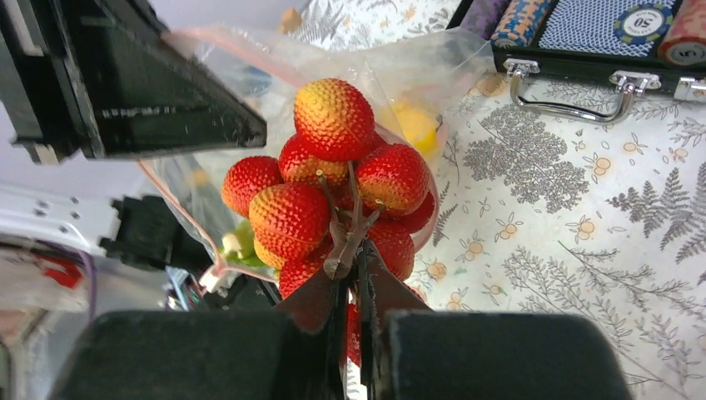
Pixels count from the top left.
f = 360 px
The white tabletop at (583, 208) lies at roughly 31 centimetres from the camera.
Judging by eye, the point at (418, 206) is 17 centimetres from the camera.
Between the point at (466, 306) and the point at (454, 148), the one more in the foreground is the point at (466, 306).
